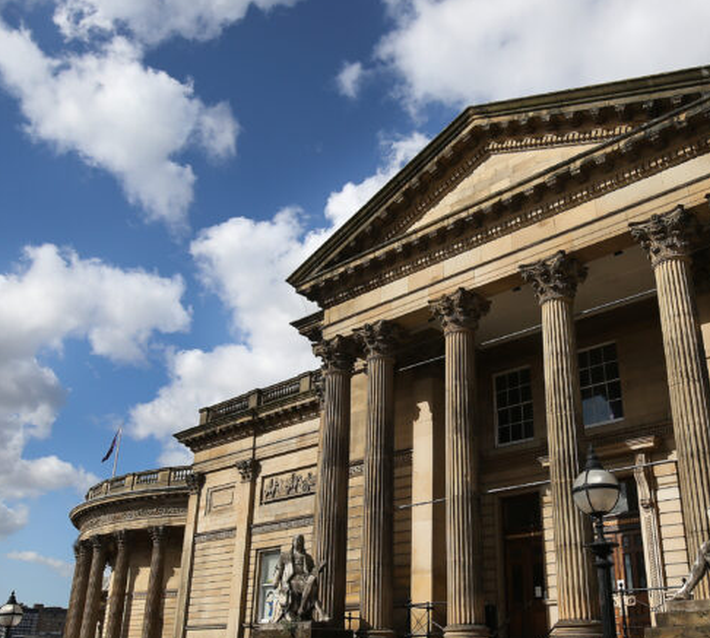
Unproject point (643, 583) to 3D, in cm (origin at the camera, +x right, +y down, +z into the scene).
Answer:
(677, 623, 1713)

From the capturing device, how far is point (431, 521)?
19870 mm

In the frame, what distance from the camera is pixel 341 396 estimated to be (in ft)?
68.6

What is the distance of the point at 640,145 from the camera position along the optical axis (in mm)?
15944

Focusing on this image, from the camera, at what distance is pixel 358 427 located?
22.9 meters

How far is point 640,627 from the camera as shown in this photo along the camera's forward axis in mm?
16465

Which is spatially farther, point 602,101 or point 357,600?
point 357,600

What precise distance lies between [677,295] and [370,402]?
337 inches

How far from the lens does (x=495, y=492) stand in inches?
801

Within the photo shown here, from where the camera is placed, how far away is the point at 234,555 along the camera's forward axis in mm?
29970

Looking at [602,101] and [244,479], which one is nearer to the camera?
[602,101]

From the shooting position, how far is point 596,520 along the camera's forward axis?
7.45 meters

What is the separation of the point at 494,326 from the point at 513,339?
0.67 metres

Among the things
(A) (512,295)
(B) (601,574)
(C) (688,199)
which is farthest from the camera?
(A) (512,295)

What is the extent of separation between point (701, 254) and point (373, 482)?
31.3ft

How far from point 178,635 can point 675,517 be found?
21549mm

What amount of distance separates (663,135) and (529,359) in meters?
7.85

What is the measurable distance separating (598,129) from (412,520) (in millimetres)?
11096

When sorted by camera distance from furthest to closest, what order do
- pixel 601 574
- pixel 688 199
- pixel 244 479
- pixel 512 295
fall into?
1. pixel 244 479
2. pixel 512 295
3. pixel 688 199
4. pixel 601 574

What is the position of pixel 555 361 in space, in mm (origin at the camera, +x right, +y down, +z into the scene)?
(4304, 906, 16006)

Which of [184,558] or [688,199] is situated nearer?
[688,199]

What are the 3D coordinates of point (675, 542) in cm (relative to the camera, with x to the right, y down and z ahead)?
(730, 510, 1656)

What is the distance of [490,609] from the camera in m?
18.8
